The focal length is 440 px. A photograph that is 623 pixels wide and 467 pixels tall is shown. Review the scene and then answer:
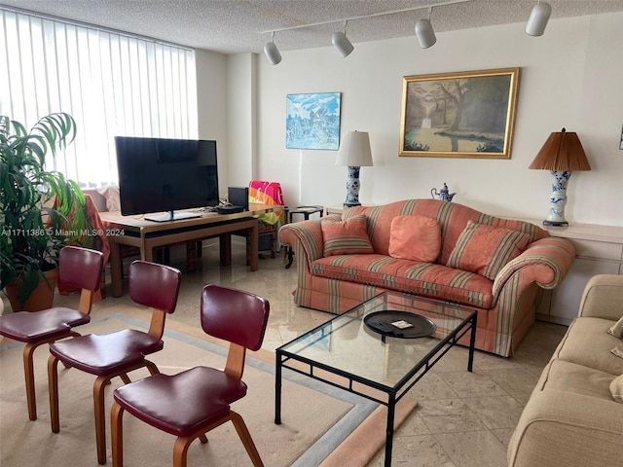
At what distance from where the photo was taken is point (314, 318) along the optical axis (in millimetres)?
3402

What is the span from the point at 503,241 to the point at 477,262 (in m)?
0.23

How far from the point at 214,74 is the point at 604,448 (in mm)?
5178

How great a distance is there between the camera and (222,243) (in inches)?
190

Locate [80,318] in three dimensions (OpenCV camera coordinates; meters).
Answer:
(-1.18, 0.43, 2.25)

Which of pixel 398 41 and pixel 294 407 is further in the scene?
pixel 398 41

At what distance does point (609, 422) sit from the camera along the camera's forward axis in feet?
3.93

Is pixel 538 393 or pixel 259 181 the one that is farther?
pixel 259 181

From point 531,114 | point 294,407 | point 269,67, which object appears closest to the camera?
point 294,407

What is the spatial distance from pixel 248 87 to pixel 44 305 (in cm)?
326

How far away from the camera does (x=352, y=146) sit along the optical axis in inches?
168

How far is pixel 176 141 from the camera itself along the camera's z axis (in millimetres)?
3936

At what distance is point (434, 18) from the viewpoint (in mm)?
3621

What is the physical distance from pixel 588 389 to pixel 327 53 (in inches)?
159

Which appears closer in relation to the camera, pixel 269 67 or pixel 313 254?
pixel 313 254

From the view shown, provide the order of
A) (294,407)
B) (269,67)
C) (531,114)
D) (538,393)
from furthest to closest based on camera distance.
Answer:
1. (269,67)
2. (531,114)
3. (294,407)
4. (538,393)

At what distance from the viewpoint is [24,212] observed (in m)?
3.08

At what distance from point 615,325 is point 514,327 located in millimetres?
706

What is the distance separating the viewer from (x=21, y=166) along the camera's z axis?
10.1 feet

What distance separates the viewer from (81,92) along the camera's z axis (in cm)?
404

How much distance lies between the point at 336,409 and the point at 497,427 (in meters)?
0.77

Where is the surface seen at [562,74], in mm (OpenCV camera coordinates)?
(2022, -1284, 3566)

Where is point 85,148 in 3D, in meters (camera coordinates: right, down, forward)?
(-2.12, -0.80, 4.14)
